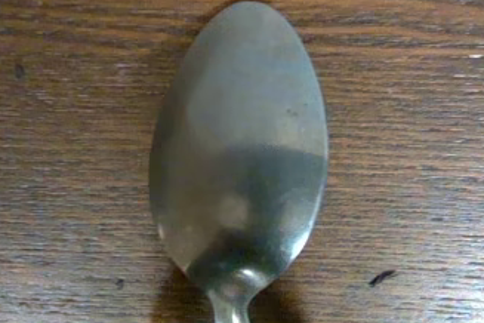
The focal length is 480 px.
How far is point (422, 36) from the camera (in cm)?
7.7
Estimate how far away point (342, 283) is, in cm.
9.3
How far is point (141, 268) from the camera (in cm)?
9.4
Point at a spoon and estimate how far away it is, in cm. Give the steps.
Pixel: (240, 137)
Edges: (156, 221), (300, 248)
Size in the image = sqrt((300 - 156)^2 + (248 - 221)^2) = 147 px
True size: about 2.5 cm
Depth = focal length * true size / size in the image = 480 * 2.5 / 147 = 8.2 cm
